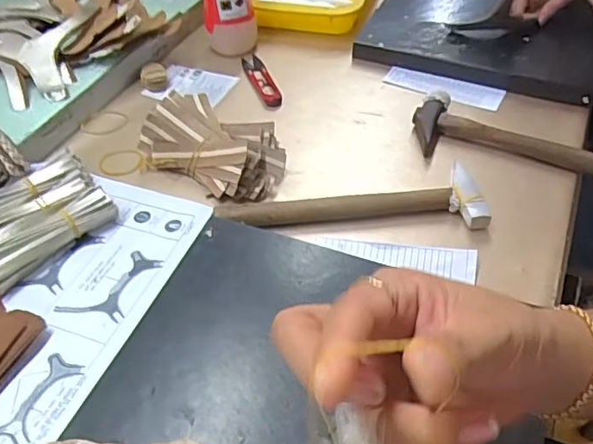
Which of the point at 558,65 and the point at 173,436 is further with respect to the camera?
the point at 558,65

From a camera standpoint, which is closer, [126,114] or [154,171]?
[154,171]

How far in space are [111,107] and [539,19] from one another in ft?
1.769

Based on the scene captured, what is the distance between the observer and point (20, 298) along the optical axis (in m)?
0.459

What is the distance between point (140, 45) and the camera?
67.1 centimetres

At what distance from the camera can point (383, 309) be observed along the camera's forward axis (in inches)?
7.39

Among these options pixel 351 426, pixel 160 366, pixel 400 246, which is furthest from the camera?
pixel 400 246

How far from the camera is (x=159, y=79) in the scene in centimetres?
67.2

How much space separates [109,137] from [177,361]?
318 millimetres

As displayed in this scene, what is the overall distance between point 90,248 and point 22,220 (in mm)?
62

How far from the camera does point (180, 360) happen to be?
39.2 cm

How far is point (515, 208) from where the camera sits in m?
0.517

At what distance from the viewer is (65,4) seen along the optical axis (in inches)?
28.74

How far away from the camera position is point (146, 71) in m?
0.670

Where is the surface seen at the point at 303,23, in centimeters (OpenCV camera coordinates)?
(1.1, -26.4, 74.2)

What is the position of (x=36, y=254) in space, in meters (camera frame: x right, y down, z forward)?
(-0.222, 0.029, 0.475)

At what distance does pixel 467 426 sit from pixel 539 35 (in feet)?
2.118

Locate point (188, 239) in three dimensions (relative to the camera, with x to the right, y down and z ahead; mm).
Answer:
(-98, 17, 497)

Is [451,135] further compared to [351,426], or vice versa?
[451,135]

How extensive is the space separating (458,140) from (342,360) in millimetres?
481

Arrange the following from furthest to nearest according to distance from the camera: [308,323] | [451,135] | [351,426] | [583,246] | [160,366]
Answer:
[583,246] → [451,135] → [160,366] → [308,323] → [351,426]

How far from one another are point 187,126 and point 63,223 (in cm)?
15.3

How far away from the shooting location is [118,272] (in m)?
0.478
